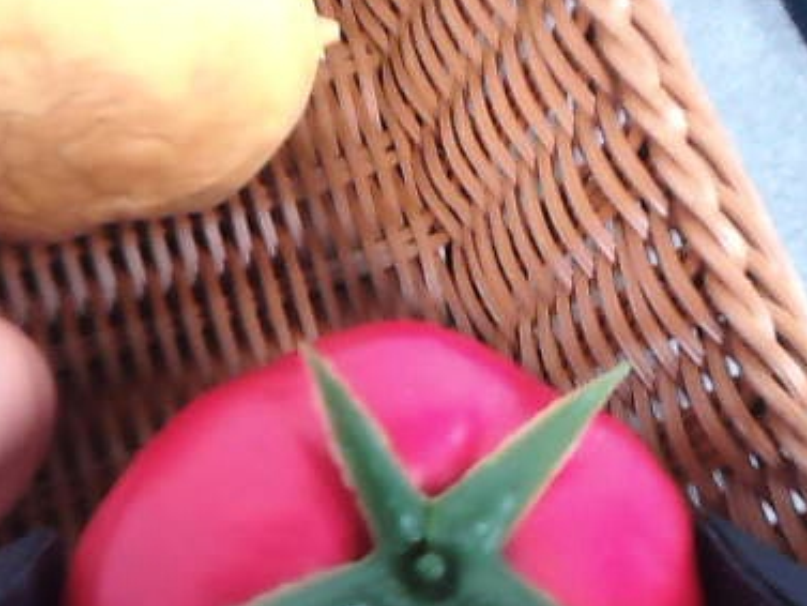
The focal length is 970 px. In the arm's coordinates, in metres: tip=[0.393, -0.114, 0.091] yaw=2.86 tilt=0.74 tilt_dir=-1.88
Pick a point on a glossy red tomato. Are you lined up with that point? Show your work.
Glossy red tomato: at (219, 510)
Going straight down, the gripper lands at: (389, 549)
Gap right in the image ~ -0.019 m
Gap up in the image ~ 0.001 m
Image right, in the arm's axes = (cos(yaw), sin(yaw)) = (cos(2.86), sin(2.86)) = (-0.961, 0.278)
Image up, in the arm's axes = (-sin(yaw), cos(yaw)) = (-0.278, -0.961)
Move = gap right * image right + gap up * image up = -0.019 * (-0.961, 0.278) + 0.001 * (-0.278, -0.961) = (0.018, -0.006) m
Goal = tip + move = (0.393, -0.114) + (0.018, -0.006) = (0.411, -0.120) m
Length of the move = sqrt(0.018**2 + (-0.006)**2) = 0.019 m
Lined up (within 0.02 m)? 0.019 < 0.02, so yes
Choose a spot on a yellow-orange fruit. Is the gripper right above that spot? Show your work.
Yellow-orange fruit: at (5, 16)
Going straight down, the gripper lands at: (389, 549)
Gap right in the image ~ -0.054 m
Gap up in the image ~ 0.072 m
Image right, in the arm's axes = (cos(yaw), sin(yaw)) = (cos(2.86), sin(2.86)) = (-0.961, 0.278)
Image up, in the arm's axes = (-sin(yaw), cos(yaw)) = (-0.278, -0.961)
Move = gap right * image right + gap up * image up = -0.054 * (-0.961, 0.278) + 0.072 * (-0.278, -0.961) = (0.032, -0.084) m
Goal = tip + move = (0.393, -0.114) + (0.032, -0.084) = (0.425, -0.198) m
Length of the move = sqrt(0.032**2 + (-0.084)**2) = 0.090 m
Lined up (within 0.02 m)? 0.090 >= 0.02, so no
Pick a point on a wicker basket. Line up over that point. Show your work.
Wicker basket: at (581, 187)
Going straight down, the gripper lands at: (389, 549)
Gap right in the image ~ 0.032 m
Gap up in the image ~ 0.059 m
Image right, in the arm's axes = (cos(yaw), sin(yaw)) = (cos(2.86), sin(2.86)) = (-0.961, 0.278)
Image up, in the arm's axes = (-sin(yaw), cos(yaw)) = (-0.278, -0.961)
Move = gap right * image right + gap up * image up = 0.032 * (-0.961, 0.278) + 0.059 * (-0.278, -0.961) = (-0.047, -0.048) m
Goal = tip + move = (0.393, -0.114) + (-0.047, -0.048) = (0.346, -0.162) m
Length of the move = sqrt((-0.047)**2 + (-0.048)**2) = 0.067 m
Already lined up (within 0.02 m)? 0.067 >= 0.02, so no
